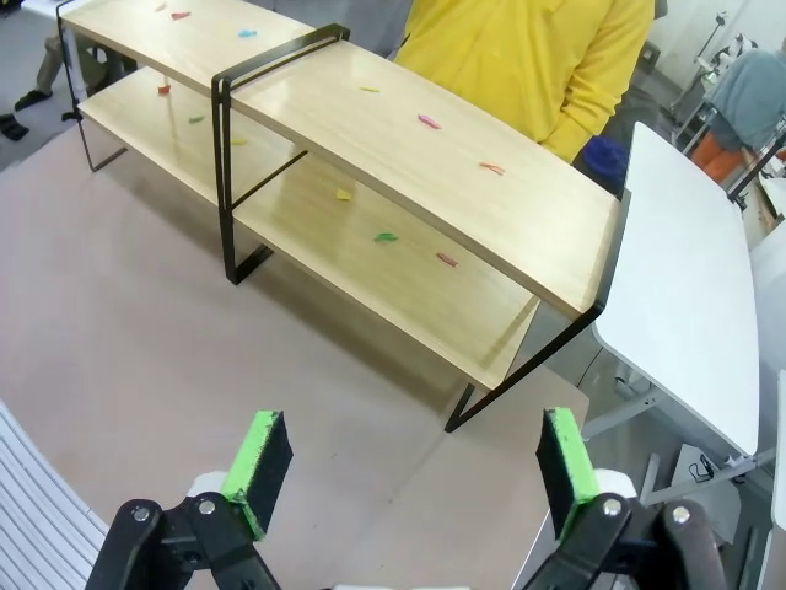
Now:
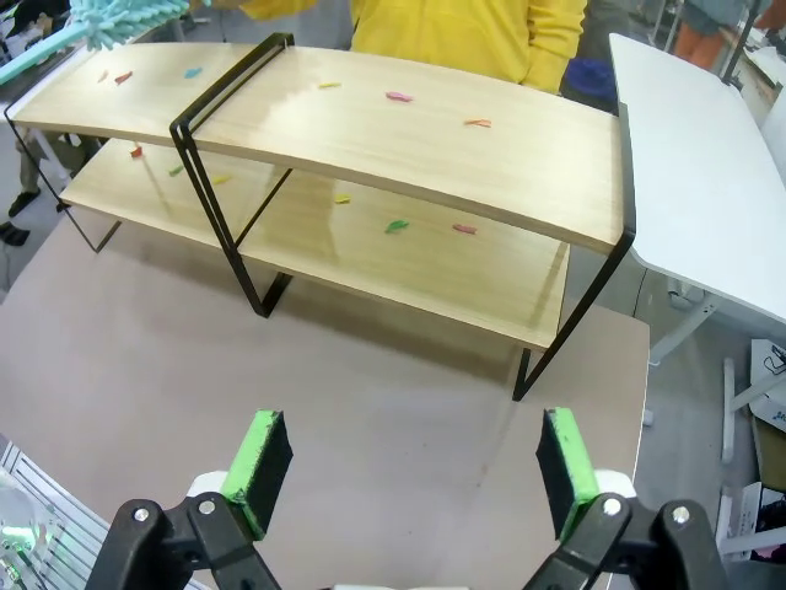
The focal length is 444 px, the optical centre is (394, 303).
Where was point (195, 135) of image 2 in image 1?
[233, 94]
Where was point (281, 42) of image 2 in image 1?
[337, 34]
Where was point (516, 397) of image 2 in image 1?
[447, 429]
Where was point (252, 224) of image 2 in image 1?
[252, 192]
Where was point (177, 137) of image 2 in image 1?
[216, 89]
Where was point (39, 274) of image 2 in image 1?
[33, 174]
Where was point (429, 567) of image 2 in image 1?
[324, 564]
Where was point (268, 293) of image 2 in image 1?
[244, 261]
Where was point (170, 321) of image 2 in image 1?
[144, 259]
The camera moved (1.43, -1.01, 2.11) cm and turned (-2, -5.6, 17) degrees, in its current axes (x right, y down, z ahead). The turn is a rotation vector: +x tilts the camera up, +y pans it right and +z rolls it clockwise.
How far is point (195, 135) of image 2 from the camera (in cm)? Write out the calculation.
Same point in image 1: (233, 94)
Lens distortion: too large to triangulate
Depth by eye ≈ 38.1 cm
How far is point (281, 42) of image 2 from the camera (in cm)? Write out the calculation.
Same point in image 1: (337, 34)
Lens distortion: too large to triangulate
Depth by eye ≈ 45.8 cm
